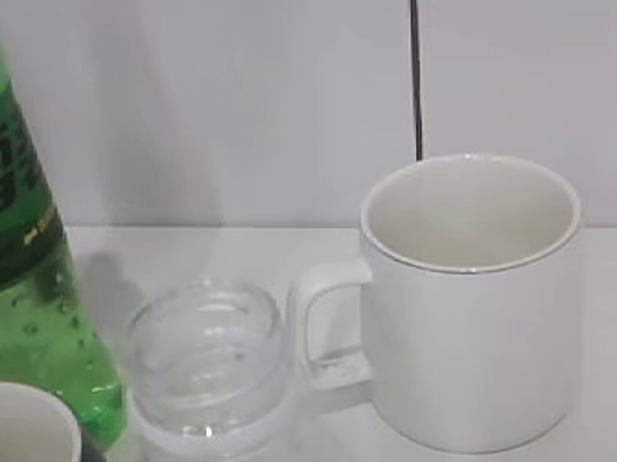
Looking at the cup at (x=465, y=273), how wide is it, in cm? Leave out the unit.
10.7
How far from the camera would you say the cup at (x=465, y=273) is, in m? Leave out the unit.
0.295
